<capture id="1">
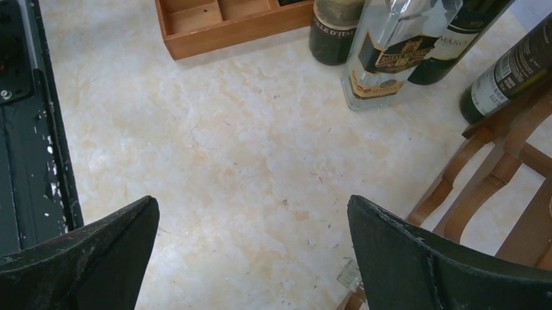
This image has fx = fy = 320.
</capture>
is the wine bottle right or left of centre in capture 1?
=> right
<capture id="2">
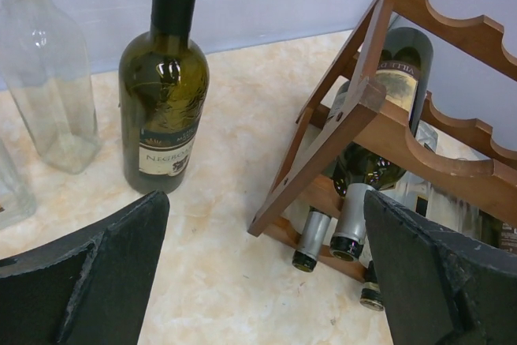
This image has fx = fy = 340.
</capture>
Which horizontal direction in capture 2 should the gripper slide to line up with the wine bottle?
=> left
